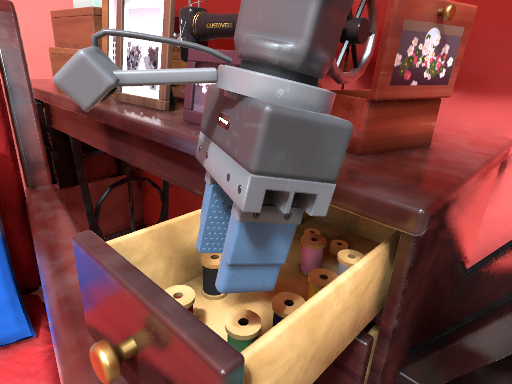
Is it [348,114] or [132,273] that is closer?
[132,273]

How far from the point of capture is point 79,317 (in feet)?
1.144

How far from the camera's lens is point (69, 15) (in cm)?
85.8

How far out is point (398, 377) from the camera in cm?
40.7

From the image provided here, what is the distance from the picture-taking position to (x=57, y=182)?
0.903 m

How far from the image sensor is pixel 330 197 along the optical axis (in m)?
0.192

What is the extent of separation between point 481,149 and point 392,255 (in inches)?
8.97

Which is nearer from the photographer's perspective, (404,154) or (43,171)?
(404,154)

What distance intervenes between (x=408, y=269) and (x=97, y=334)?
26.4cm

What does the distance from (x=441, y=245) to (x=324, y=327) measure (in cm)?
20.0

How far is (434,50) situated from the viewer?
14.38 inches

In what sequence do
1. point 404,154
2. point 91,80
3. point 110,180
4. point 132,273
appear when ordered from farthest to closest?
point 110,180
point 404,154
point 132,273
point 91,80

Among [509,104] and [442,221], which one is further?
[509,104]

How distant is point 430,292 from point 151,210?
1166 mm

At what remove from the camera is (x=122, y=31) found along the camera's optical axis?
179 mm

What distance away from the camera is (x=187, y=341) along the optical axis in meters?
0.177

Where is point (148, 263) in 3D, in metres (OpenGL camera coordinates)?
(-0.097, -0.065, -0.316)

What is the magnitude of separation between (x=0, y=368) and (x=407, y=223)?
0.513 meters

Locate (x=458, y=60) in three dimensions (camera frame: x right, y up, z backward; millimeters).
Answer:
(227, 148, -393)

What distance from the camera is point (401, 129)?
402mm

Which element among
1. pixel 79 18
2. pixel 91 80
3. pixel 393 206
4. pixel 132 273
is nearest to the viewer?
pixel 91 80

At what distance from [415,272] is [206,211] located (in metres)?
0.207

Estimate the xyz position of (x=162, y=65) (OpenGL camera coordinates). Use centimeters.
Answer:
(-15.1, 20.5, -56.7)
